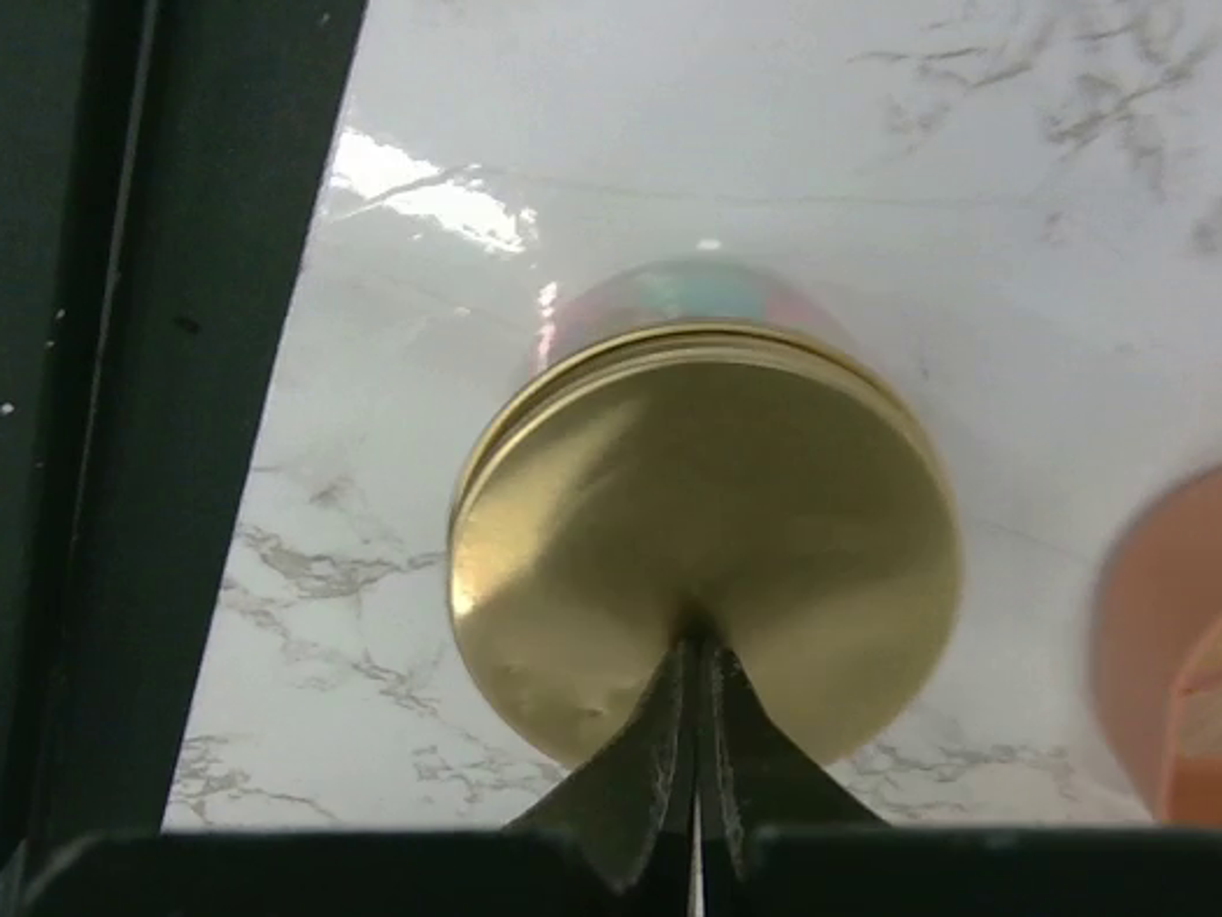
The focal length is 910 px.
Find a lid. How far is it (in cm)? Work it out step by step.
Pixel: (706, 541)
Edges: (449, 546), (957, 541)
Size in pixels = sqrt((957 - 449)**2 + (546 - 541)**2) = 508 px
True size ~ 7.8 cm
Depth = focal length * true size / size in pixels = 910 * 7.8 / 508 = 14.0 cm
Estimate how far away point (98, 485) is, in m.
0.201
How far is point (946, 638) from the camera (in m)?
0.151
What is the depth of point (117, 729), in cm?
23.7
